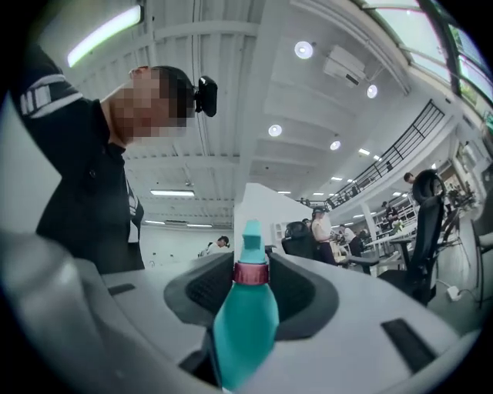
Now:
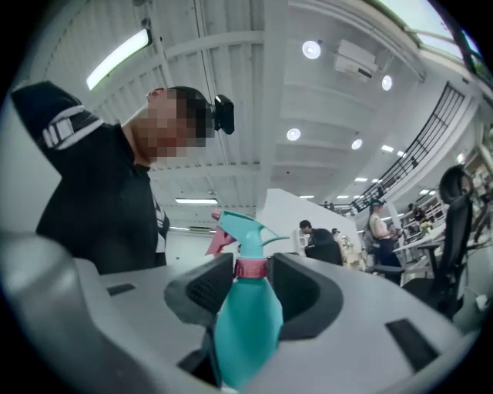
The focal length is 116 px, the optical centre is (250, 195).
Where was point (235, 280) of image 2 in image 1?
moved
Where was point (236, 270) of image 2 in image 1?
moved
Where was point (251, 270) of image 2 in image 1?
moved
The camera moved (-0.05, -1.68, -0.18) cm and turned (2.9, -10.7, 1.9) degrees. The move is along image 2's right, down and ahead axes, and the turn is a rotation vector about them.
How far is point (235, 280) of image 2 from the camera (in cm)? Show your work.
In image 1: it moved, so can't triangulate
Estimated depth ≈ 8.9 cm
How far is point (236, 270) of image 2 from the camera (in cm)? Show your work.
In image 1: it moved, so can't triangulate
Estimated depth ≈ 9.1 cm
